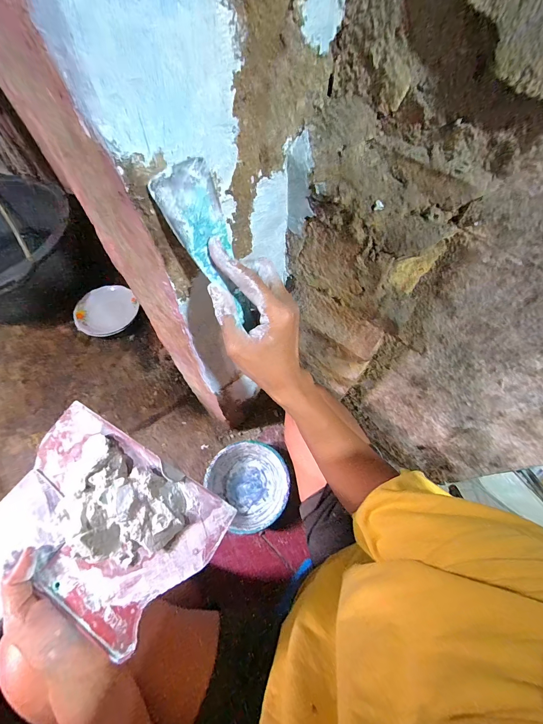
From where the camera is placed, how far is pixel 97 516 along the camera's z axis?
27.3 centimetres

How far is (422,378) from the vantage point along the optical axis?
1.655ft

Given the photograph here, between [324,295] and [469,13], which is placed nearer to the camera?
[469,13]

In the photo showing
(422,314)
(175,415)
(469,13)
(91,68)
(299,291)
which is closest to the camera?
(91,68)

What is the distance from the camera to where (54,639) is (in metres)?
0.249

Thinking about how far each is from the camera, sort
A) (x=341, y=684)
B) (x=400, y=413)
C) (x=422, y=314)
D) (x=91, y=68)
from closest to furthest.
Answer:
(x=91, y=68), (x=341, y=684), (x=422, y=314), (x=400, y=413)

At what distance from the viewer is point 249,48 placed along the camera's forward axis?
0.708ft

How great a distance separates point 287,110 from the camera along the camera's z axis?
0.279 meters

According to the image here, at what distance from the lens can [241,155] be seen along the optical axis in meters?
0.267

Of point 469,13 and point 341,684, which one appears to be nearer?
point 469,13

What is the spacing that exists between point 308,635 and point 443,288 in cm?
42.4

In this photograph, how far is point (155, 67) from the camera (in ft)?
0.589

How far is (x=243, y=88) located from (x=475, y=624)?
0.411 m

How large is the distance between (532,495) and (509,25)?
109.3cm

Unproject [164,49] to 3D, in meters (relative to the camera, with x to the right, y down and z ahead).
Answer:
(-0.062, -0.183, 0.178)

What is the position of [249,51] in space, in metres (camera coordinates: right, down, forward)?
(-0.016, -0.221, 0.217)

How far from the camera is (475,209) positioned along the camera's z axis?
0.281 metres

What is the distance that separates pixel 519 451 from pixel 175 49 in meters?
0.607

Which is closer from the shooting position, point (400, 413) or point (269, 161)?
point (269, 161)

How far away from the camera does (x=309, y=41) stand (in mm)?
242

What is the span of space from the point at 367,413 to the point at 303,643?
483mm

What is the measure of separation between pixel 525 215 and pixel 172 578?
438 millimetres

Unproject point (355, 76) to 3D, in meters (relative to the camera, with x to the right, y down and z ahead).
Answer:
(0.076, -0.258, 0.275)
